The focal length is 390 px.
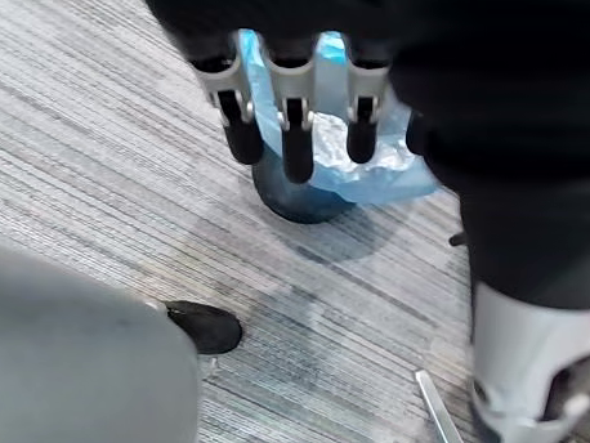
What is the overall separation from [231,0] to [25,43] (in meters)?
0.639

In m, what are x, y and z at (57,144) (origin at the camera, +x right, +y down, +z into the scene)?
(-0.307, -0.098, 0.546)

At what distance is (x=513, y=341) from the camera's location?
0.226 feet

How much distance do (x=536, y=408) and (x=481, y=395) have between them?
1.2cm

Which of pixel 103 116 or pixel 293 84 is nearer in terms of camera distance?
pixel 293 84

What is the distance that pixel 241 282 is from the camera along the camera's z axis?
54.8 centimetres

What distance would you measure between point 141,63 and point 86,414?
0.562m

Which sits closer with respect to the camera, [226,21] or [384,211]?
[226,21]

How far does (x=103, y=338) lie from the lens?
160 millimetres

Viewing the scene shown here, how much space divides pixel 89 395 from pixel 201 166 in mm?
459

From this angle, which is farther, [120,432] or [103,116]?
[103,116]

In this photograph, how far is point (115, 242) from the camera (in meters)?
0.529

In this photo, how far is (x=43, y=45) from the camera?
1.890 feet

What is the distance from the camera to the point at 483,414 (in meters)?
0.086

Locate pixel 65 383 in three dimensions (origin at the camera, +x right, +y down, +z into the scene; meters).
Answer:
(-0.077, 0.055, 0.136)

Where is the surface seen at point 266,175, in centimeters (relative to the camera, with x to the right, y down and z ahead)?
(-3.9, -6.2, 54.4)

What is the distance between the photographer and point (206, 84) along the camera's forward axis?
5.23 inches

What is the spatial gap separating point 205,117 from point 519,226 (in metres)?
0.587

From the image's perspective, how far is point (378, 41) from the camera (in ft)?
0.224

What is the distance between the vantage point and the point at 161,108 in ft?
1.925

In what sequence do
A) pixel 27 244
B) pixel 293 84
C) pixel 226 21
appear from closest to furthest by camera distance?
pixel 226 21
pixel 293 84
pixel 27 244

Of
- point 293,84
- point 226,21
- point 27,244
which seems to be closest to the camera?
point 226,21
